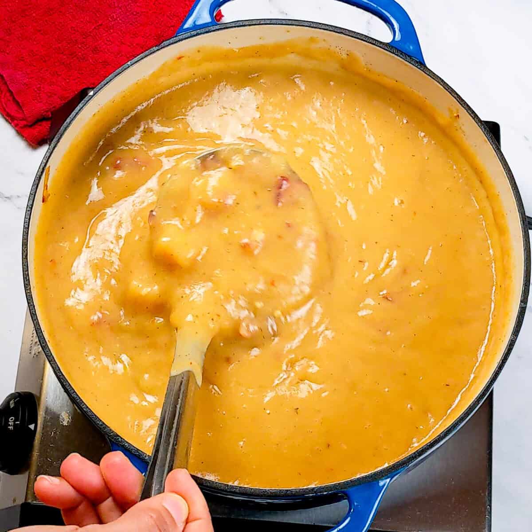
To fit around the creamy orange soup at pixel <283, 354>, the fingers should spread 27.5 centimetres.
